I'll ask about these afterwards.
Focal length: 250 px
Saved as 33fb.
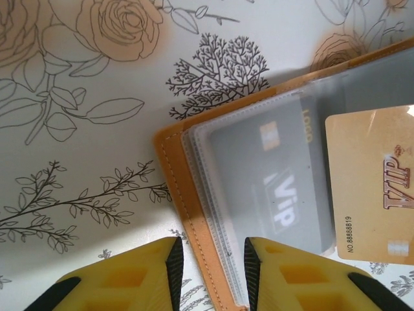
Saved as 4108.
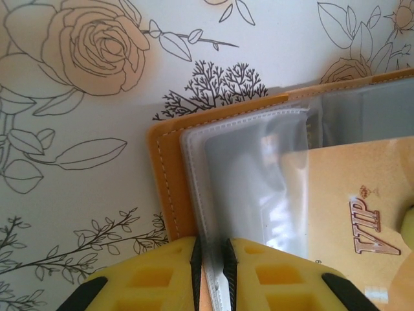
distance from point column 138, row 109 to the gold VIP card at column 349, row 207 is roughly 3.6 inches
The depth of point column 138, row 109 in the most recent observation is 3.1 inches.
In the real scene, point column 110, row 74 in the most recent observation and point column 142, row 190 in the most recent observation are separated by 1.5 inches, point to point.
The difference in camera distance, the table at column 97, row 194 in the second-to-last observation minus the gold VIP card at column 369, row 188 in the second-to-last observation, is -0.9 inches.
